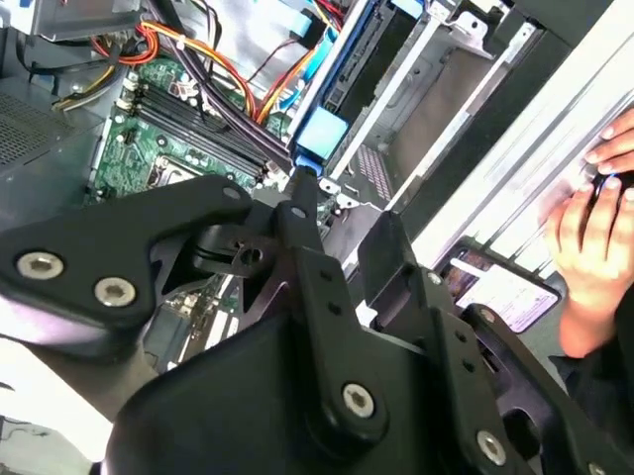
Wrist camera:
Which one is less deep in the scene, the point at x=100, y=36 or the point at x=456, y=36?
point at x=456, y=36
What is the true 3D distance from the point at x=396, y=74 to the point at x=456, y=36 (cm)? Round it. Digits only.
5
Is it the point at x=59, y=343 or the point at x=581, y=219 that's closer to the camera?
point at x=59, y=343
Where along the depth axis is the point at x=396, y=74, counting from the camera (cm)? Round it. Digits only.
22
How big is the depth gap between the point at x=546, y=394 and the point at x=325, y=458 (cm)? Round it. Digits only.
3
